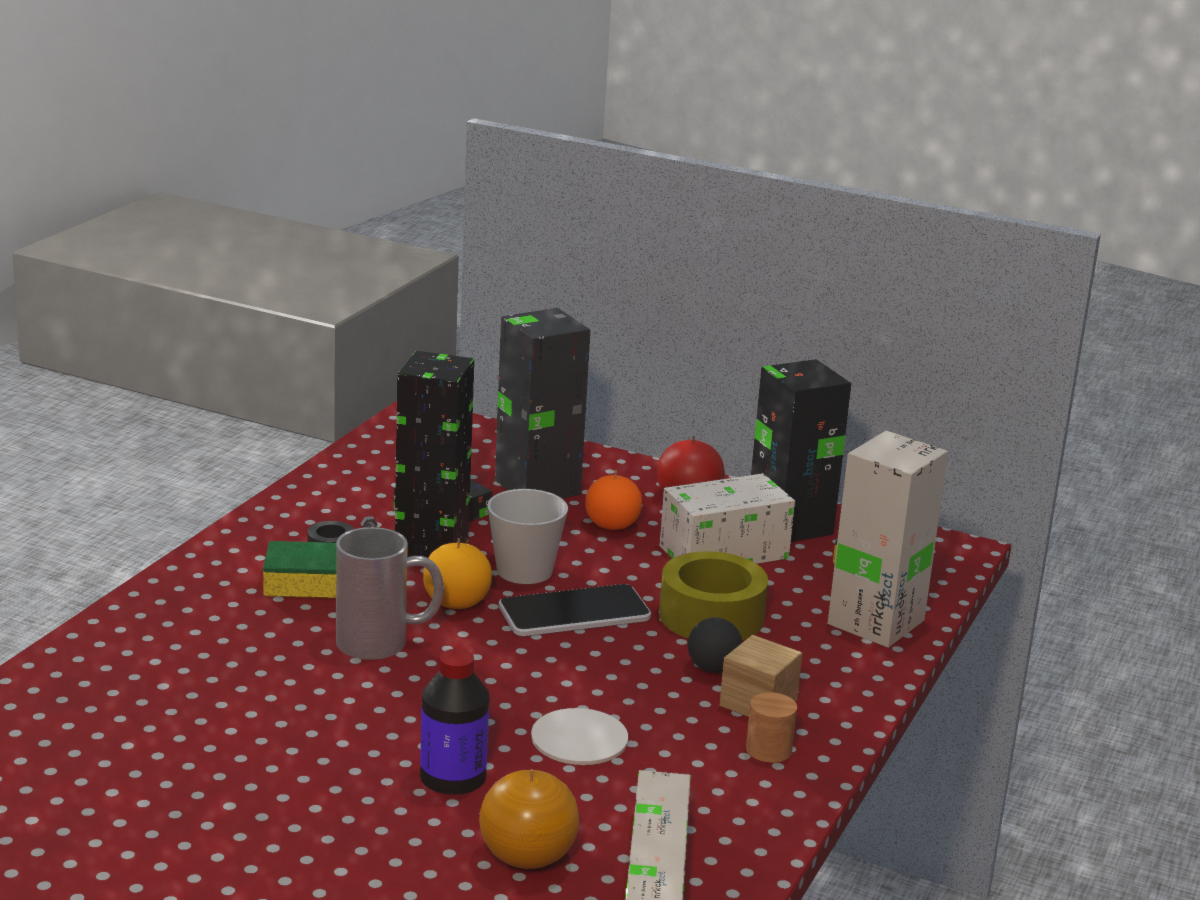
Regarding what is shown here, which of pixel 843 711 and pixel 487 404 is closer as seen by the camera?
pixel 843 711

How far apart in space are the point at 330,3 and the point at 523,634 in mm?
3050

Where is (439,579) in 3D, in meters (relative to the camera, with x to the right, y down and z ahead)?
(-0.158, 0.128, 1.988)

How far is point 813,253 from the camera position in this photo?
2.46 metres

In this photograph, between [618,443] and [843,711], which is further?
[618,443]

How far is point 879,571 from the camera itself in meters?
2.04

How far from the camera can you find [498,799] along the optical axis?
65.55 inches

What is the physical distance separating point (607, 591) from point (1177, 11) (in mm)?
3268

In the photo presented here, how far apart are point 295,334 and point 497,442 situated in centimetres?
155.9

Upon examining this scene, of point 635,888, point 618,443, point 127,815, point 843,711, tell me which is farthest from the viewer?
point 618,443

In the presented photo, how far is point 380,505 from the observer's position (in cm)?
229.3

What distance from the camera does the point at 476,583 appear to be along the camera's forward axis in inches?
80.93

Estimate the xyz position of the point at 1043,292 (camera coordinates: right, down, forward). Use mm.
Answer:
(517, -184, 2353)

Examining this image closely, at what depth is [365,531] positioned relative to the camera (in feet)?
6.55

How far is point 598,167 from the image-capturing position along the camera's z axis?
8.334ft

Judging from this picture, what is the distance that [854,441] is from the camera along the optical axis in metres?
2.53

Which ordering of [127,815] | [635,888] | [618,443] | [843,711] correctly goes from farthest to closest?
[618,443] → [843,711] → [127,815] → [635,888]

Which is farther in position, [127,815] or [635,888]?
[127,815]

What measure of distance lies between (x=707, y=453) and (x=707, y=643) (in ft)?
1.27

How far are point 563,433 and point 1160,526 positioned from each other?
1.82 metres

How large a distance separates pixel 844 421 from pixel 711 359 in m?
0.37

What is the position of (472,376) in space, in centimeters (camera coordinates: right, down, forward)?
(-13.5, -7.8, 213.7)

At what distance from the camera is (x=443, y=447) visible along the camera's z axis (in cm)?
210.9
